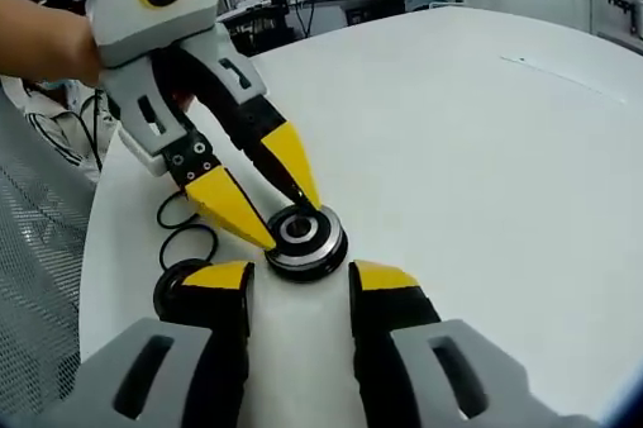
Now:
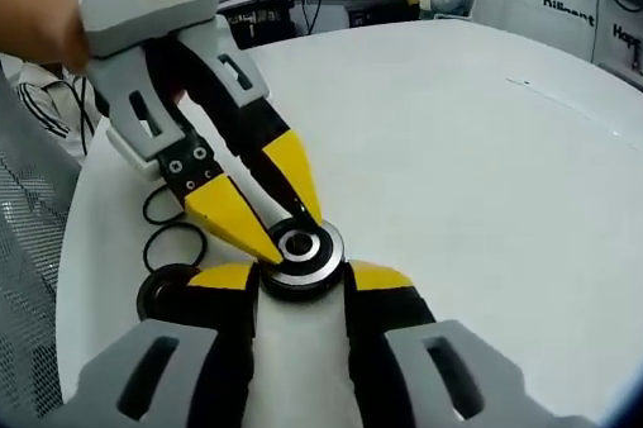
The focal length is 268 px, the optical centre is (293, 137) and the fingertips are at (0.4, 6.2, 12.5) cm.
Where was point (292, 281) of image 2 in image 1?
[292, 261]
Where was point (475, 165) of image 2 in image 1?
[471, 143]
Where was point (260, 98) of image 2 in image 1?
[258, 95]
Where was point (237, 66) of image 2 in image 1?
[237, 68]
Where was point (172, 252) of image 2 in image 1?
[186, 250]
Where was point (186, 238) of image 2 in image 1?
[199, 237]
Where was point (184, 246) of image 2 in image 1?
[197, 244]
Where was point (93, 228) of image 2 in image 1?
[113, 237]
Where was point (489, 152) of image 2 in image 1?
[485, 130]
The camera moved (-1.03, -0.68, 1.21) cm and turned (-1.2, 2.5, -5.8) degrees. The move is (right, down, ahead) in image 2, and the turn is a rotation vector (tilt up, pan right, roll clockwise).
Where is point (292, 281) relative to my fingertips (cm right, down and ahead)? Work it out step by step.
Same point in image 1: (292, 261)
Lens distortion: too large to triangulate
Depth by eye ≈ 10.4 cm
Right of the camera ≈ 0.0 cm
Down from the camera ≈ 6.2 cm
From the fingertips = (right, down, depth) - fingertips = (0.0, 6.2, 10.4) - (0.4, 6.2, 12.5) = (-0.4, 0.0, -2.1) cm
Between the fingers? yes
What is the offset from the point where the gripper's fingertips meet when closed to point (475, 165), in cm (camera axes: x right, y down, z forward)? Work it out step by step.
Same point in image 1: (471, 143)
Lens distortion: too large to triangulate
Depth by eye ≈ 17.1 cm
Right of the camera ≈ 14.0 cm
Down from the camera ≈ 2.1 cm
From the fingertips = (right, down, depth) - fingertips = (14.0, 2.1, 17.1) - (0.4, 6.2, 12.5) = (13.6, -4.1, 4.6) cm
Between the fingers? no
